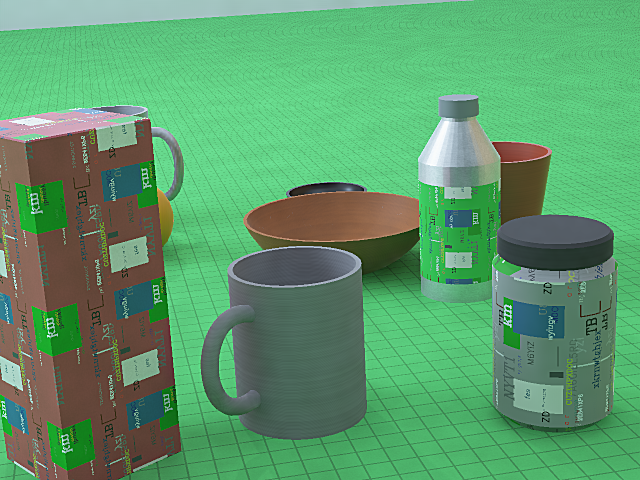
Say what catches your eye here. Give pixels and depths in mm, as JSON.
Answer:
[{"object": "box", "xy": [83, 298], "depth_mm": 531}, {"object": "jar", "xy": [554, 322], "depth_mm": 570}]

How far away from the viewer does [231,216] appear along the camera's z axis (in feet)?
3.551

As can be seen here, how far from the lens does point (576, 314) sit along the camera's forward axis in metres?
0.569

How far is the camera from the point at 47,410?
54.2cm

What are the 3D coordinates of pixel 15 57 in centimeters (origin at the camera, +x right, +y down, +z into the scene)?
(-77.9, -46.7, 270.4)

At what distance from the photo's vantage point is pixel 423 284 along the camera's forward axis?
2.700 feet

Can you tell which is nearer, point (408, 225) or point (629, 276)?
point (629, 276)

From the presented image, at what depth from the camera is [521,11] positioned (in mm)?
3315

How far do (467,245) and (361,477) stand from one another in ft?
0.912

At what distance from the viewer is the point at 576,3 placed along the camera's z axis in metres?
3.516

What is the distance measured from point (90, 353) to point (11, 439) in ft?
0.285

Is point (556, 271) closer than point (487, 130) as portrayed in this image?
Yes

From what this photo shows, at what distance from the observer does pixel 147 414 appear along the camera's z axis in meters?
0.572

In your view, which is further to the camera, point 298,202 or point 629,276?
point 298,202

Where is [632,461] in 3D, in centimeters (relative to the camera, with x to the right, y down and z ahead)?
(16.5, 11.7, 55.9)

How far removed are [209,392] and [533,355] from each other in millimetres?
178

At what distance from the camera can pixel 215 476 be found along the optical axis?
565 mm

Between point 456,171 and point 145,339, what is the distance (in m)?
0.305
